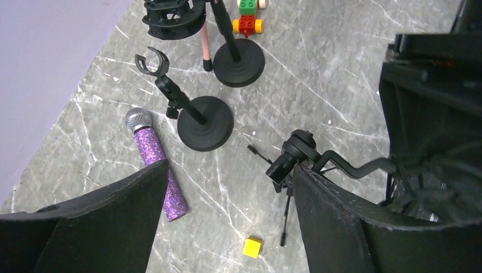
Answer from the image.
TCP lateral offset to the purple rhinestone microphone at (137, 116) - left: 0.20 meters
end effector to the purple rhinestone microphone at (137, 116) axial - 0.26 meters
